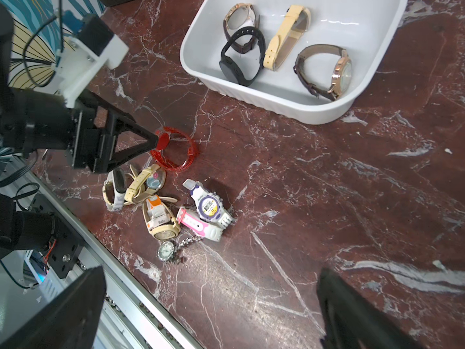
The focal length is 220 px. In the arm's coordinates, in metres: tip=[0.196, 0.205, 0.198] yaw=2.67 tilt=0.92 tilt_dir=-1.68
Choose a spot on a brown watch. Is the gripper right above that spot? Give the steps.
Brown watch: pixel (343, 70)
Where the gripper would land: (276, 259)
Error right in the image ≈ 0.098 m
Error up in the image ≈ 0.181 m
Image right, in the arm's axes = (cos(yaw), sin(yaw)) = (cos(2.67), sin(2.67)) = (-0.891, 0.454)
Image up, in the arm's axes = (-sin(yaw), cos(yaw)) = (-0.454, -0.891)
Move = error right · image right + error up · image up = 0.098 · (-0.891, 0.454) + 0.181 · (-0.454, -0.891) = (-0.169, -0.117) m
New position = tip + move = (0.196, 0.205) + (-0.169, -0.117) = (0.027, 0.088) m
Length of the move = √((-0.169)² + (-0.117)²) = 0.206 m
Lined up (within 0.02 m)? 0.206 ≥ 0.02, so no
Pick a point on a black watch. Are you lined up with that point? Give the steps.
Black watch: pixel (232, 72)
Where the gripper would land: (276, 259)
Error right in the image ≈ -0.027 m
Error up in the image ≈ 0.223 m
Image right, in the arm's axes = (cos(yaw), sin(yaw)) = (cos(2.67), sin(2.67)) = (-0.891, 0.454)
Image up, in the arm's axes = (-sin(yaw), cos(yaw)) = (-0.454, -0.891)
Move = error right · image right + error up · image up = -0.027 · (-0.891, 0.454) + 0.223 · (-0.454, -0.891) = (-0.077, -0.211) m
New position = tip + move = (0.196, 0.205) + (-0.077, -0.211) = (0.119, -0.006) m
Length of the move = √((-0.077)² + (-0.211)²) = 0.225 m
Lined up (within 0.02 m)? 0.225 ≥ 0.02, so no
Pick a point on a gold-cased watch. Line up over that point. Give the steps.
Gold-cased watch: pixel (295, 24)
Where the gripper would land: (276, 259)
Error right in the image ≈ 0.061 m
Error up in the image ≈ 0.279 m
Image right, in the arm's axes = (cos(yaw), sin(yaw)) = (cos(2.67), sin(2.67)) = (-0.891, 0.454)
Image up, in the arm's axes = (-sin(yaw), cos(yaw)) = (-0.454, -0.891)
Move = error right · image right + error up · image up = 0.061 · (-0.891, 0.454) + 0.279 · (-0.454, -0.891) = (-0.181, -0.221) m
New position = tip + move = (0.196, 0.205) + (-0.181, -0.221) = (0.015, -0.016) m
Length of the move = √((-0.181)² + (-0.221)²) = 0.286 m
Lined up before the move (within 0.02 m)? 0.286 ≥ 0.02, so no
